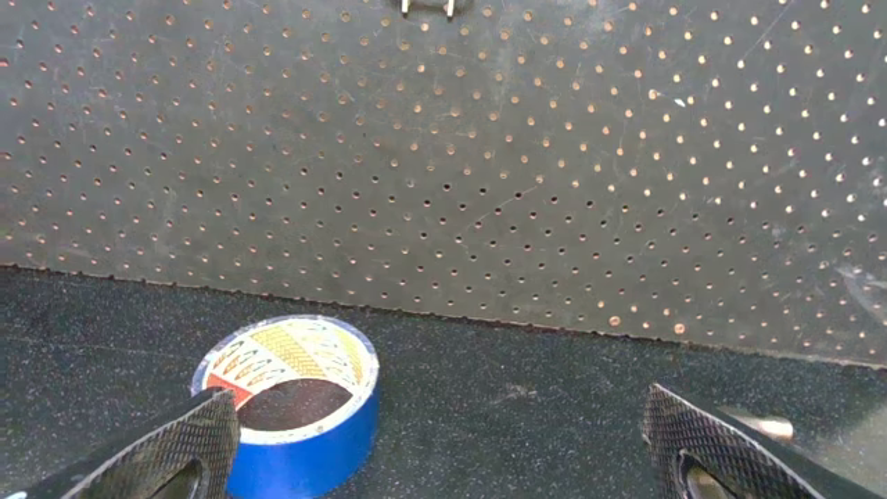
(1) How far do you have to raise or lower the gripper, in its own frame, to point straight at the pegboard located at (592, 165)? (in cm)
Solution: Down: 2.2 cm
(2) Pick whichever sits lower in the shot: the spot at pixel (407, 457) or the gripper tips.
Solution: The spot at pixel (407, 457)
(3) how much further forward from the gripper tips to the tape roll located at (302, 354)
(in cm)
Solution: 14.2 cm
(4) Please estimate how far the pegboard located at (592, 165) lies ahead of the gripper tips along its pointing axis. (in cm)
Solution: 23.6 cm
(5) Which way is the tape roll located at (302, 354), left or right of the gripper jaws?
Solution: Left
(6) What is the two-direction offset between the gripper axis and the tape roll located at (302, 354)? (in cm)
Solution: Left: 8.8 cm / down: 11.3 cm
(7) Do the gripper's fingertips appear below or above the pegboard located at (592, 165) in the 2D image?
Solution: Below
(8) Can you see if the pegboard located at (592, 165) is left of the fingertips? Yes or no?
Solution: No
